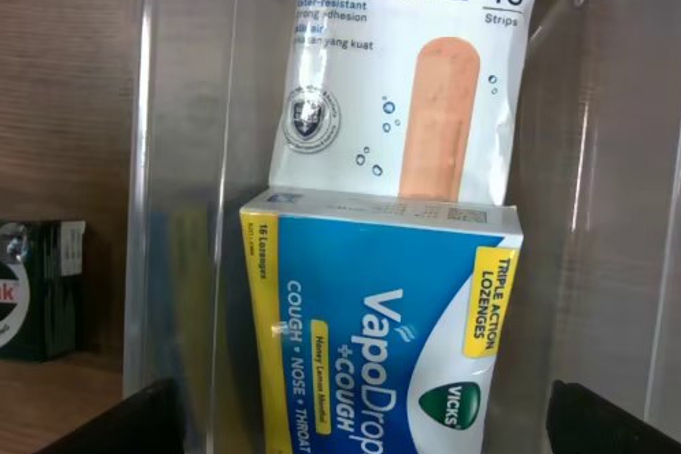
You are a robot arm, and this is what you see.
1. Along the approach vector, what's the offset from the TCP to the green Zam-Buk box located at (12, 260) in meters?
0.092 metres.
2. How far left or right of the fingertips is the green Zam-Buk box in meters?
0.155 metres to the left.
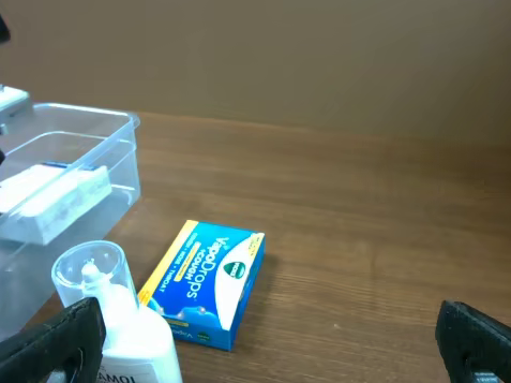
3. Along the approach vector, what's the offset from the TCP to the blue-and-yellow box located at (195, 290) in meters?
0.146 metres.
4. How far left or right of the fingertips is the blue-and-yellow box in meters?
0.068 metres to the left.
